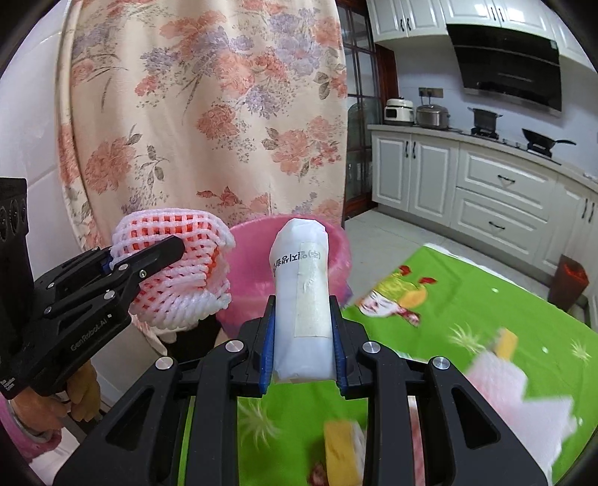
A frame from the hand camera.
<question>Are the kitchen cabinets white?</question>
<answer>Yes, they are white.</answer>
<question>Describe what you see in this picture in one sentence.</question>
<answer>Your gripper holds a white wrapped roll over a green printed cloth in a kitchen, while another gripper on the left holds something in red and white foam netting.</answer>
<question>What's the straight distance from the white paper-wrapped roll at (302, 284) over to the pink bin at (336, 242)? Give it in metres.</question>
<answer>Around 0.258 m.</answer>
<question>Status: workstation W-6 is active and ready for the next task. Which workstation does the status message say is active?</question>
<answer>The active workstation is W-6.</answer>
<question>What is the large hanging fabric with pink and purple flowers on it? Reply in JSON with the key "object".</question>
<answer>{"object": "curtain"}</answer>
